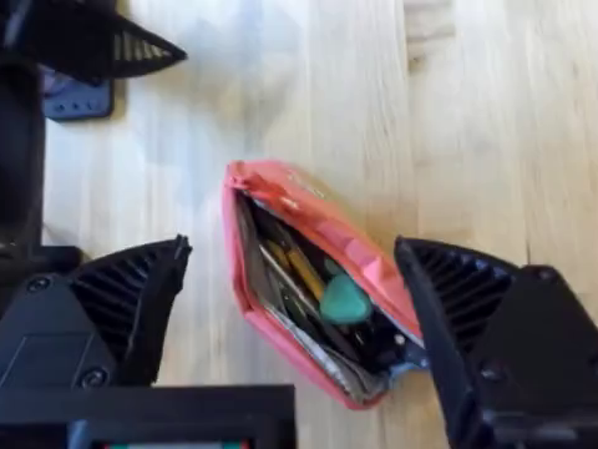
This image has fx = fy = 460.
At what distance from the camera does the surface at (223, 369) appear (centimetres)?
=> I'd estimate 40.9 centimetres.
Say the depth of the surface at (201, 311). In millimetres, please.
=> 417 millimetres from the camera.
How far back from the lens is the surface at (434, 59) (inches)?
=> 16.7 inches, roughly.
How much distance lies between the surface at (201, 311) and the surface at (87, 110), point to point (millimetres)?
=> Somewhere around 224 millimetres.
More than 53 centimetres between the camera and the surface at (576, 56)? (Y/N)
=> N
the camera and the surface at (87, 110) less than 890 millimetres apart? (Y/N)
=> Y
